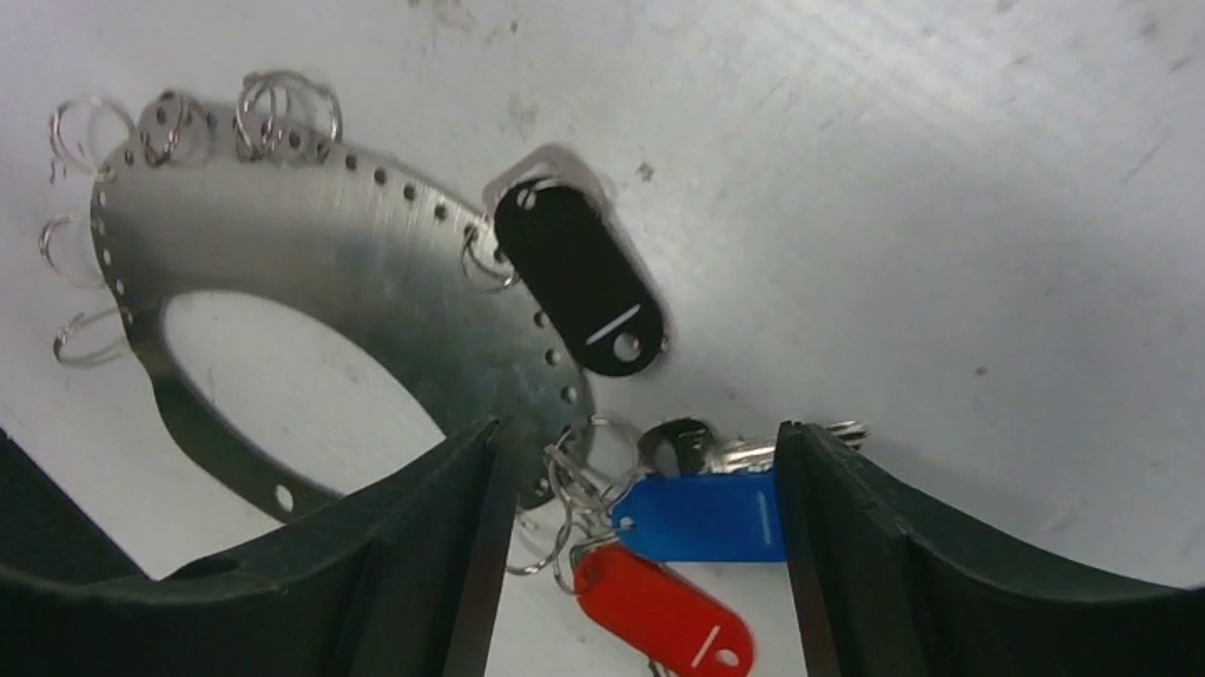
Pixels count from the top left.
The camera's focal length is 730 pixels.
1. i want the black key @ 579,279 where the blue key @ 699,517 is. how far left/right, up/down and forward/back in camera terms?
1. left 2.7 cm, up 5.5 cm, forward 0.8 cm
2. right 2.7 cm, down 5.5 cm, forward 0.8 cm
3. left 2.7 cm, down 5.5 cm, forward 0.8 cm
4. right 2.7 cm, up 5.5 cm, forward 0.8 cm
2
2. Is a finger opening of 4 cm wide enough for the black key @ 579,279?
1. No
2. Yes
2
